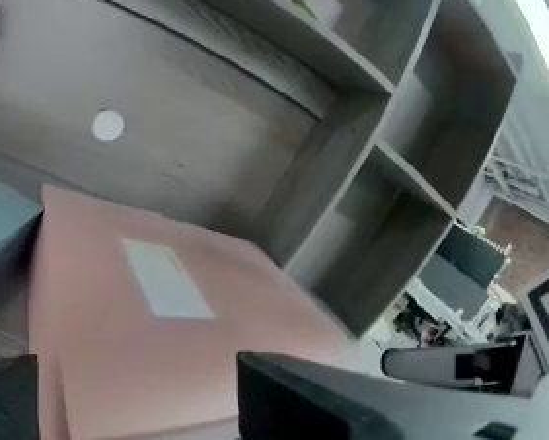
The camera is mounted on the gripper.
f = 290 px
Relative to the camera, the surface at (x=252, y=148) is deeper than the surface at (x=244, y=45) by 3.4 inches.
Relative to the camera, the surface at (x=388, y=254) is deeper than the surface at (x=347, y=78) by 7.8 inches.
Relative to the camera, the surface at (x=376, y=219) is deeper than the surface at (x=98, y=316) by 20.1 inches.
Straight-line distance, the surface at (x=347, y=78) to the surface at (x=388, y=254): 13.5 inches.
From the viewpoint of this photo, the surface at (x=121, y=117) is 14.9 inches away.
